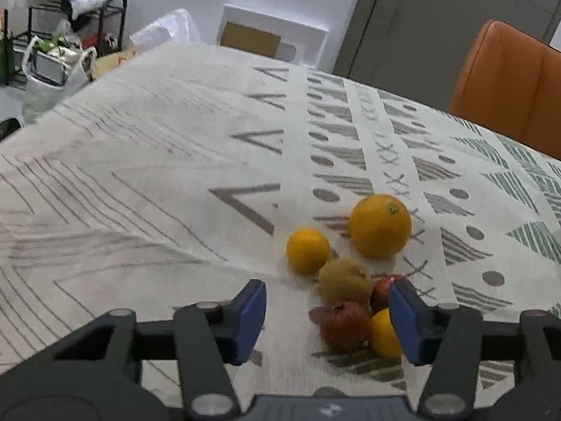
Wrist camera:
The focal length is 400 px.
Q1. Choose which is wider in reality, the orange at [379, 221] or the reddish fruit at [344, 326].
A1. the orange

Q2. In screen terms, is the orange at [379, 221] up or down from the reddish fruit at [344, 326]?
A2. up

